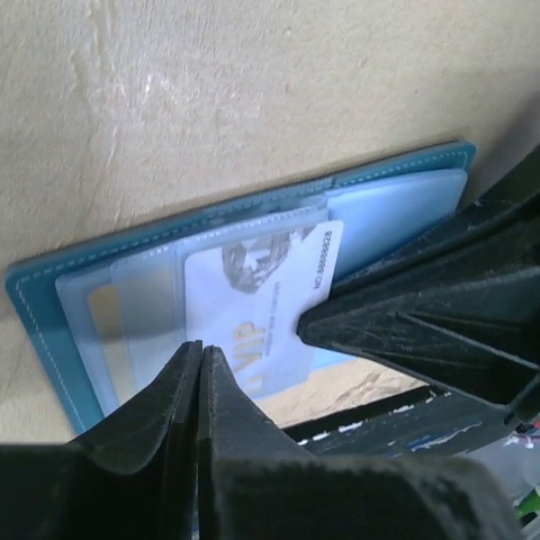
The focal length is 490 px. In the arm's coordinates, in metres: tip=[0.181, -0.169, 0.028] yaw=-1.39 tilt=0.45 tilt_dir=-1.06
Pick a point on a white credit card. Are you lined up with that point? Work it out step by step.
White credit card: at (258, 280)
Going straight down, the gripper lands at: (182, 318)
Offset right in the image ≈ 0.026 m
Offset up in the image ≈ 0.008 m
Image right, in the arm's axes = (cos(yaw), sin(yaw)) = (cos(-1.39), sin(-1.39)) = (0.180, -0.984)
Image up, in the arm's axes = (-sin(yaw), cos(yaw)) = (0.984, 0.180)
Move = offset right × image right + offset up × image up = 0.026 × (0.180, -0.984) + 0.008 × (0.984, 0.180) = (0.013, -0.024) m
New position = tip + move = (0.181, -0.169) + (0.013, -0.024) = (0.194, -0.193) m
Length of the move = √(0.013² + (-0.024)²) = 0.027 m
Lined up (within 0.02 m)? 0.027 ≥ 0.02, so no
